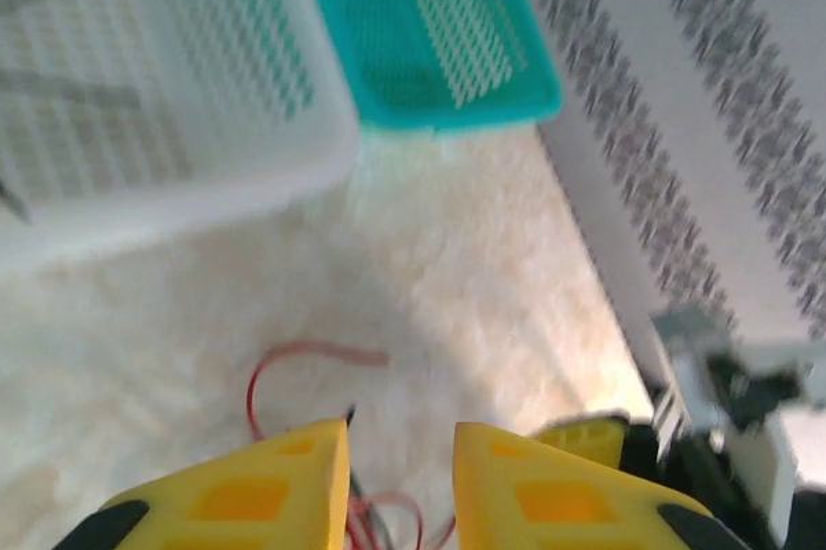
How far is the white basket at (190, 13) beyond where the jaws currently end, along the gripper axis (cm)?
approximately 28.4cm

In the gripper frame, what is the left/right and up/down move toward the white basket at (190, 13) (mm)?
left by 127mm, then up by 59mm

